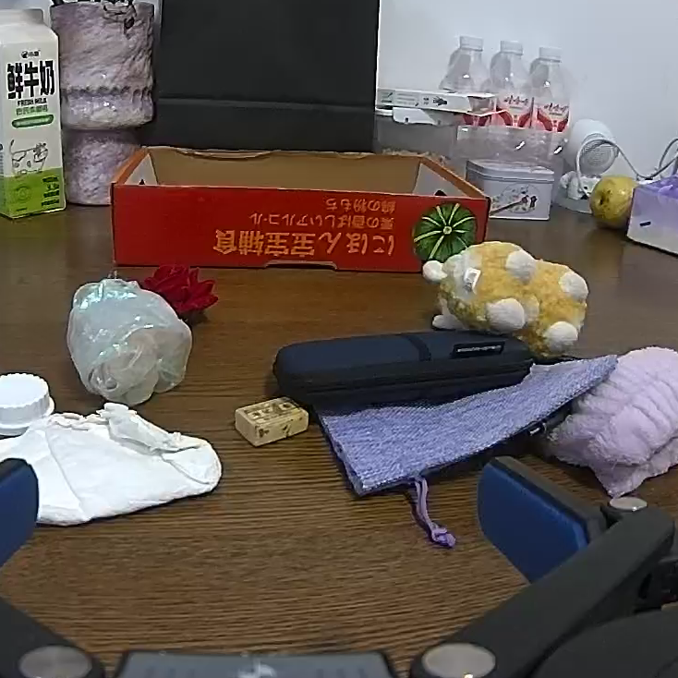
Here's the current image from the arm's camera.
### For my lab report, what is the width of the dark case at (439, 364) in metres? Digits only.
0.038

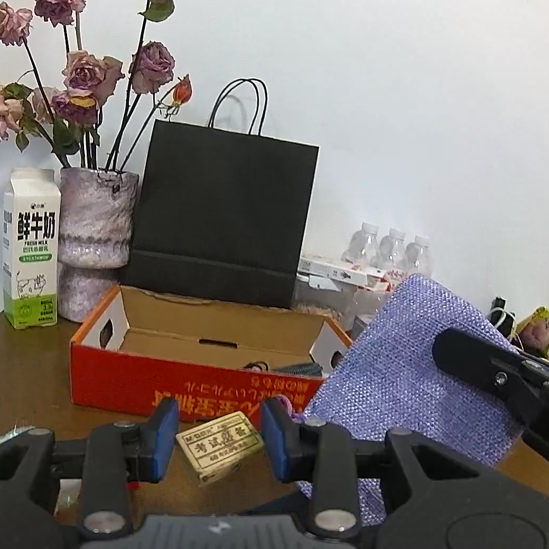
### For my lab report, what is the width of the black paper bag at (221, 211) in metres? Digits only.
0.251

